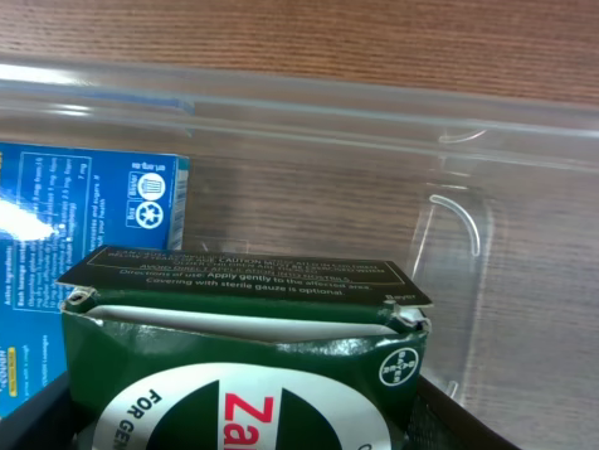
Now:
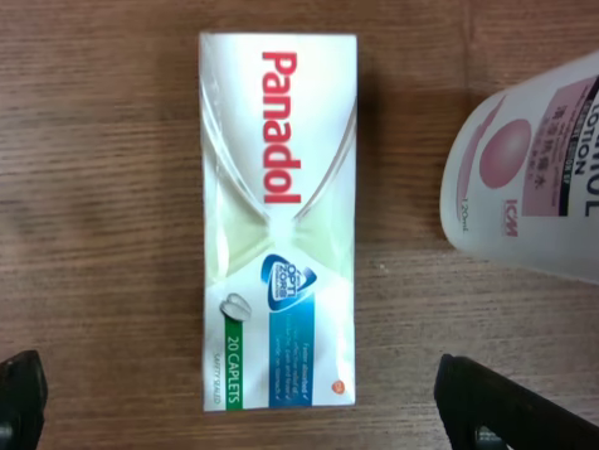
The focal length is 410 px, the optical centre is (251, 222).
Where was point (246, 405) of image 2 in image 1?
out of view
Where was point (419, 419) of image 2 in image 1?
out of view
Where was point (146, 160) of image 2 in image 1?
out of view
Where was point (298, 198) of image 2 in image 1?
out of view
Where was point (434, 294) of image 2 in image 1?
out of view
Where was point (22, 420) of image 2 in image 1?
on the gripper
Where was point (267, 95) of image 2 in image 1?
out of view
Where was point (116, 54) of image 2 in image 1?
out of view
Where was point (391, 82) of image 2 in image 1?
out of view
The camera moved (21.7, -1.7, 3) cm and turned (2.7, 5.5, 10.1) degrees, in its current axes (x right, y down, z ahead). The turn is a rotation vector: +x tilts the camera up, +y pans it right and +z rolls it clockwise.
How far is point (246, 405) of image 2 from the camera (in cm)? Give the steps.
Match in image 1: out of view, so can't triangulate
Depth by eye ≈ 13.2 cm
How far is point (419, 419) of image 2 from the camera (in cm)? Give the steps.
Match in image 1: out of view, so can't triangulate
Depth by eye ≈ 16.4 cm
